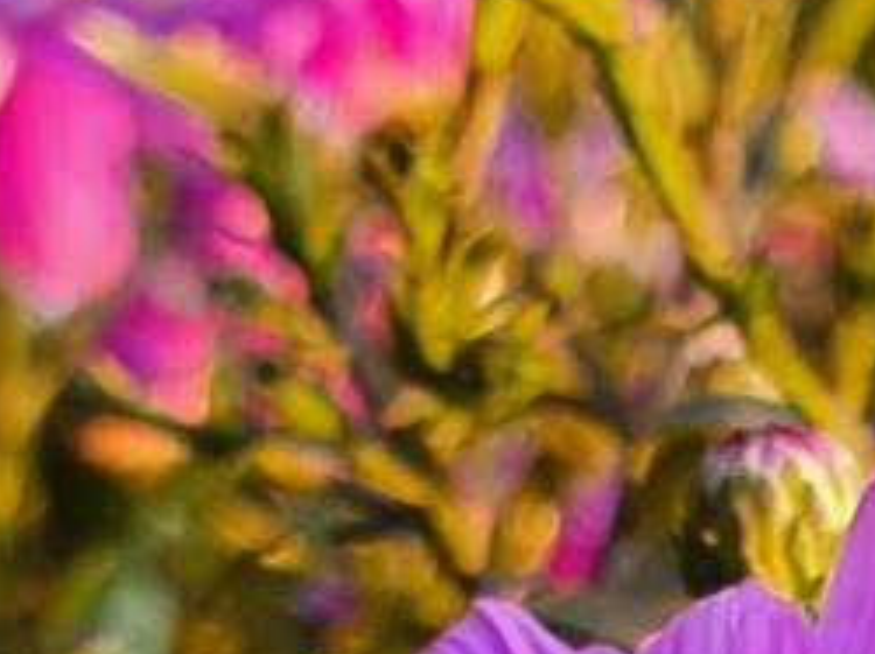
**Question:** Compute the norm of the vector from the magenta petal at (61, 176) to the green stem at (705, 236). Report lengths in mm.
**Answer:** 46

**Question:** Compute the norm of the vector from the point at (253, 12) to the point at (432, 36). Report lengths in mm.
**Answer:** 6

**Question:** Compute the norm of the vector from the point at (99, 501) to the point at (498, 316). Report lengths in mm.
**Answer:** 29

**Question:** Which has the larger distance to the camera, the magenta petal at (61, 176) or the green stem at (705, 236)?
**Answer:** magenta petal

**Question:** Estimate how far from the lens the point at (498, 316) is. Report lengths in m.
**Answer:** 0.114

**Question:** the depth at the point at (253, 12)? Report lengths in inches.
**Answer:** 5.5

